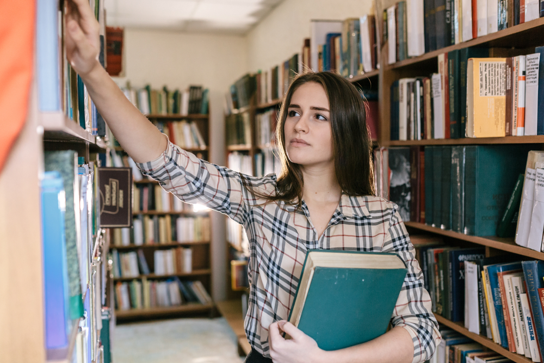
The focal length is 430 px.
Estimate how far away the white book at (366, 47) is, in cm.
193.8
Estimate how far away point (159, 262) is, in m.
4.066
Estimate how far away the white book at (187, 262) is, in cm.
417.2
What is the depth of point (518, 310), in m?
1.229
